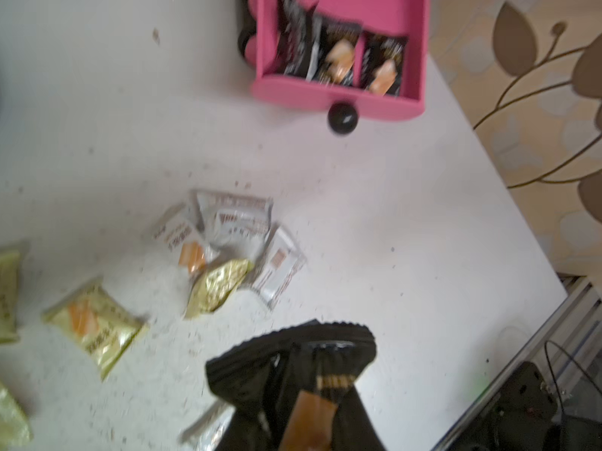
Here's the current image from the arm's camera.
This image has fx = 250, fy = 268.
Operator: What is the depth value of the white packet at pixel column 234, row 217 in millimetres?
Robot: 276
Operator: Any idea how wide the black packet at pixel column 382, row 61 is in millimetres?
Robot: 42
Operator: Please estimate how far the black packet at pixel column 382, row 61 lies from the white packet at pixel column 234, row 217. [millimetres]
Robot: 216
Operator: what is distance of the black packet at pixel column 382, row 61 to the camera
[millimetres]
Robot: 257
